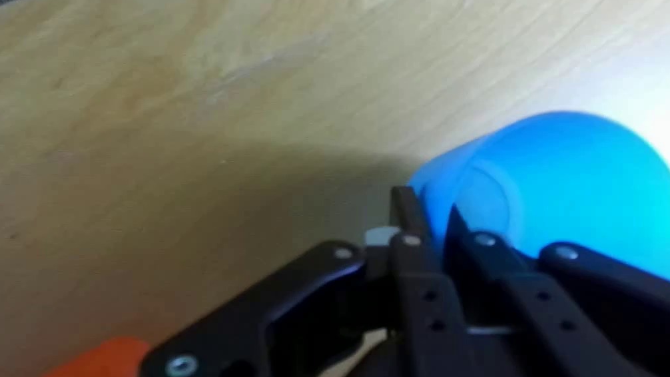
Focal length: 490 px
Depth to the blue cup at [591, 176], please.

18.3 centimeters

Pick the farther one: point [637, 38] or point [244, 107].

point [637, 38]

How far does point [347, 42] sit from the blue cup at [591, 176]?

11.8 centimeters

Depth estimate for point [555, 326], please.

9.0 centimeters

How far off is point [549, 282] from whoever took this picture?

10.3 centimeters

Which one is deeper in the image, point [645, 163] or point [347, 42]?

point [347, 42]

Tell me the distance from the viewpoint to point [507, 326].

9.9 centimeters

